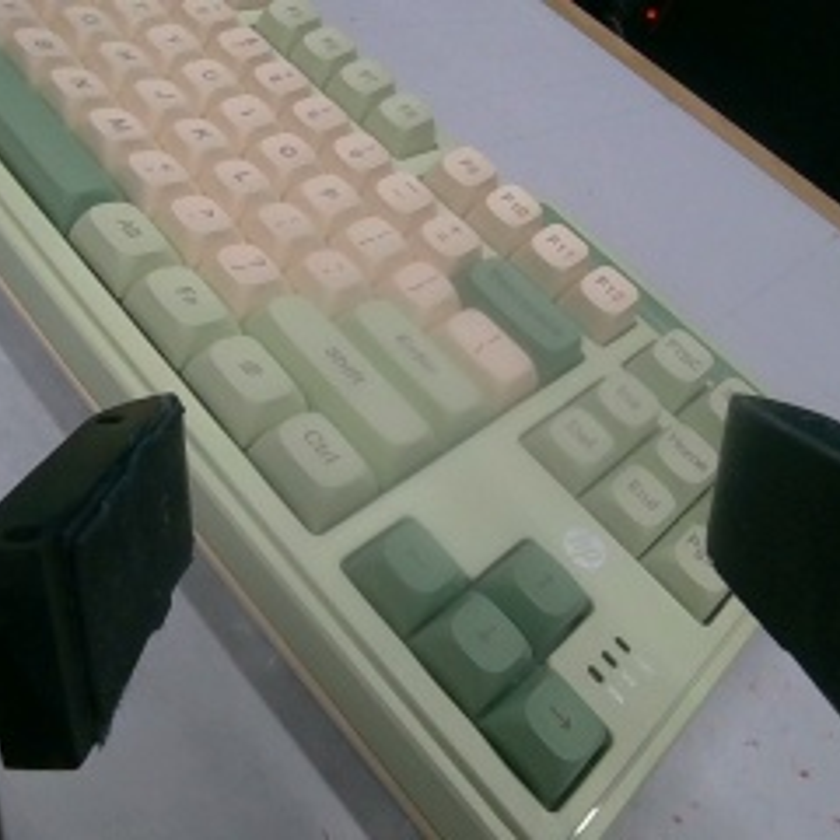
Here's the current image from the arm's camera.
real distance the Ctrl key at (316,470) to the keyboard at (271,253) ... 6.5 centimeters.
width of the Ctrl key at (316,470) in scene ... 2.2 centimeters.
